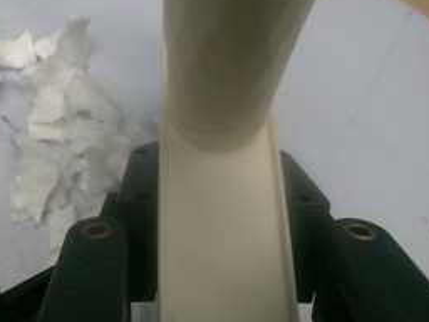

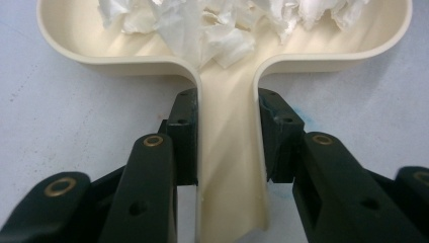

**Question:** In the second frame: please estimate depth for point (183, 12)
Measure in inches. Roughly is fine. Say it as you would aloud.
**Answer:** Four inches

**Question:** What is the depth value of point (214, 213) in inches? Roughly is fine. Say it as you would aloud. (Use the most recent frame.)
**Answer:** Three inches

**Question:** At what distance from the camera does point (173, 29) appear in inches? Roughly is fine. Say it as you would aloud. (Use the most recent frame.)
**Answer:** Four inches

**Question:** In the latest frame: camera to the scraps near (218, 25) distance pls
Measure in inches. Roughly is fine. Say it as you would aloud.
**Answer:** Four inches

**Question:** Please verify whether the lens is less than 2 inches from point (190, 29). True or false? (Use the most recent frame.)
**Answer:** False

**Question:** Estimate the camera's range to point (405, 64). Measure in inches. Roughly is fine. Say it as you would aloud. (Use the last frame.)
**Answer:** Five inches

